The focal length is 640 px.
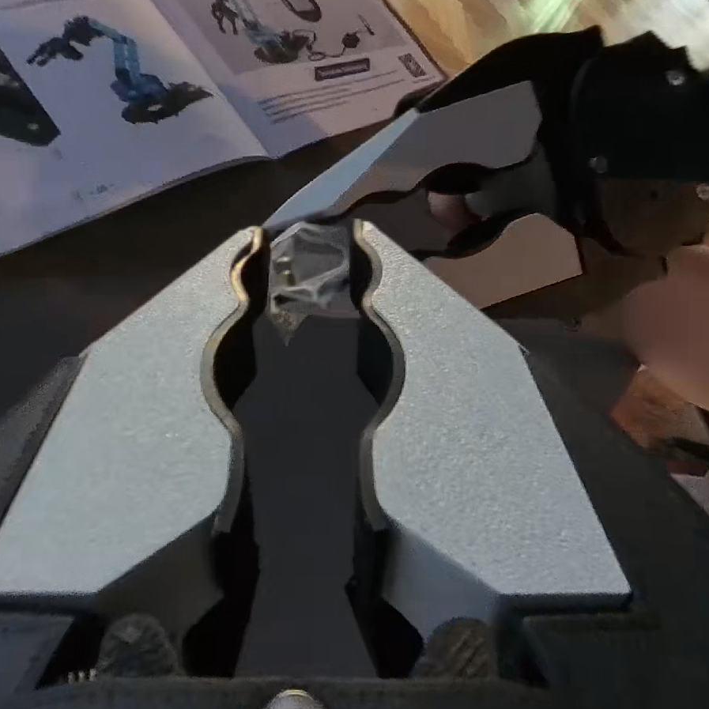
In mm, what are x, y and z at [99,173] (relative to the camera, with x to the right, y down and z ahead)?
(-98, -70, 230)

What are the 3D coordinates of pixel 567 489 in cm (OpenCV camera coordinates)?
(2.4, 1.5, 7.8)

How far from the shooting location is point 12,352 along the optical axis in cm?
19.5

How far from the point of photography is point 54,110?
0.23m

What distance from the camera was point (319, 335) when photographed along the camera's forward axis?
277 mm

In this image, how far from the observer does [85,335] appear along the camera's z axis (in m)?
0.21

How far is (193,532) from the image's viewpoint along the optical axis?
71mm

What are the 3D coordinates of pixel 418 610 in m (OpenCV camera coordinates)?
(0.007, 0.028, 0.076)

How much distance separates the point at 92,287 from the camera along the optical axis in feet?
0.72

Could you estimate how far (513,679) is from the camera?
2.69 inches

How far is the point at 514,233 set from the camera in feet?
0.68

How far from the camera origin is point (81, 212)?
222 mm
